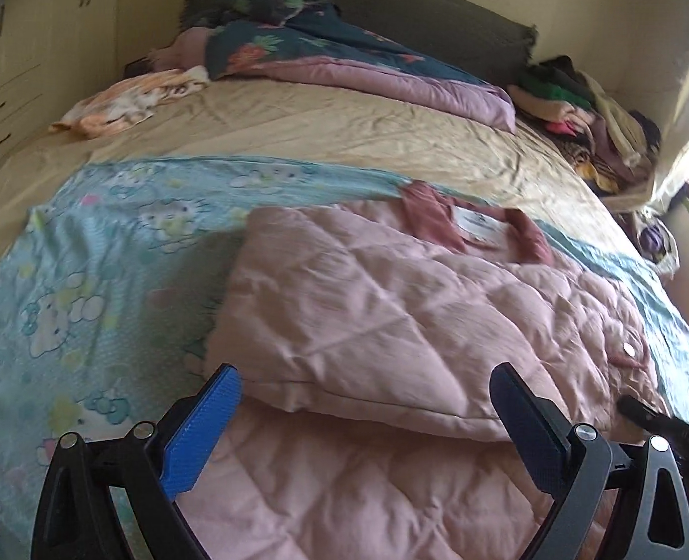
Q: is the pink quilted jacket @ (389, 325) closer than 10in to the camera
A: yes
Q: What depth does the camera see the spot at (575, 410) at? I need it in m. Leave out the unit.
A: 0.155
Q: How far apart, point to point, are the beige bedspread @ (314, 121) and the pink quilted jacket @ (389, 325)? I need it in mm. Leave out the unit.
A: 592
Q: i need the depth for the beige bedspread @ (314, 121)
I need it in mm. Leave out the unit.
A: 622
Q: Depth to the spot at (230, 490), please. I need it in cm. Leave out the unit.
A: 13.7
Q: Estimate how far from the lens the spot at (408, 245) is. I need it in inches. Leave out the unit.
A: 9.8
